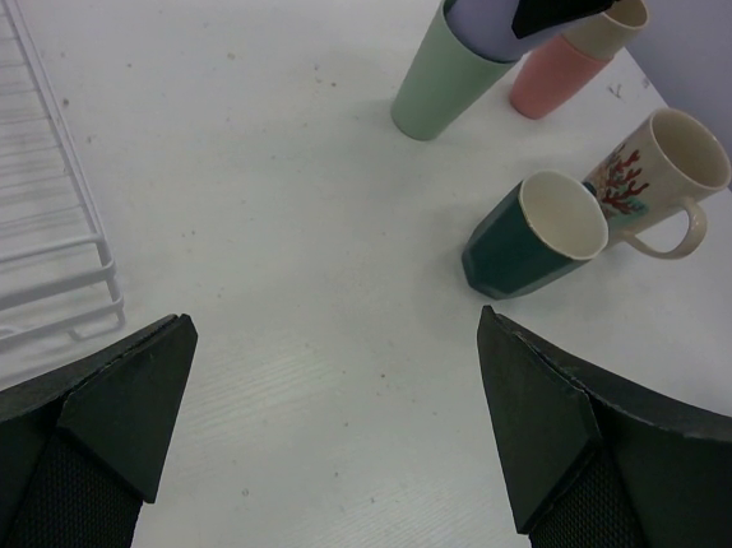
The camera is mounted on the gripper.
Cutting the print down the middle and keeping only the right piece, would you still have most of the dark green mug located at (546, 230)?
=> yes
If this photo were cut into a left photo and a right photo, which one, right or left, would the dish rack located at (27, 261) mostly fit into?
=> left
